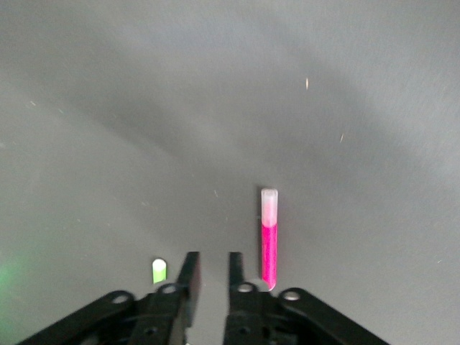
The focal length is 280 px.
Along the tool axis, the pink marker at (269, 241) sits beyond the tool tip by 12.2 cm.
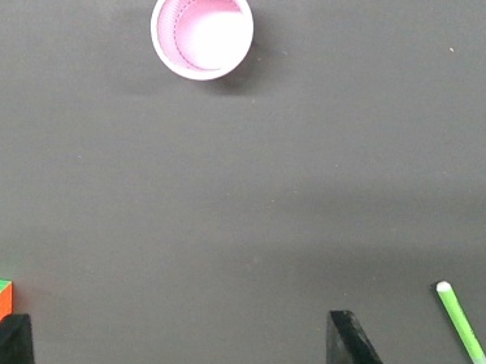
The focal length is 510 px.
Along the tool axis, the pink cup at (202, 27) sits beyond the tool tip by 37.0 cm.
